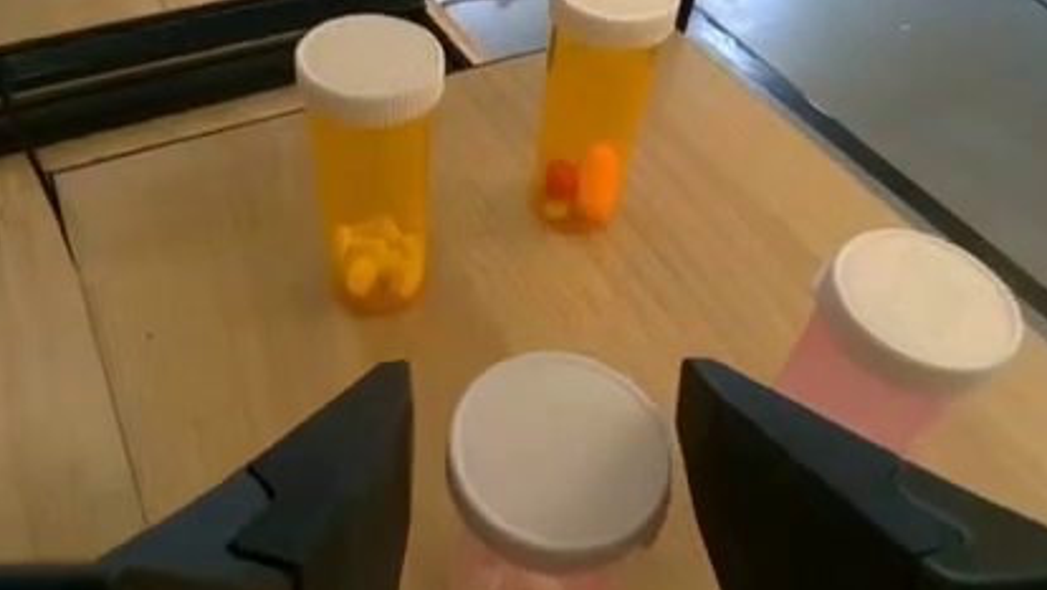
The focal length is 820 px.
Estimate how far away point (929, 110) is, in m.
2.007
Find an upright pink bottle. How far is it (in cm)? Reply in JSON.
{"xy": [557, 492], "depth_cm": 9.1}
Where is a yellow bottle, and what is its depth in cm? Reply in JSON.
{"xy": [370, 163], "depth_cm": 15.6}
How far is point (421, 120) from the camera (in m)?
0.150
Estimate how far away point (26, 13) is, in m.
0.519
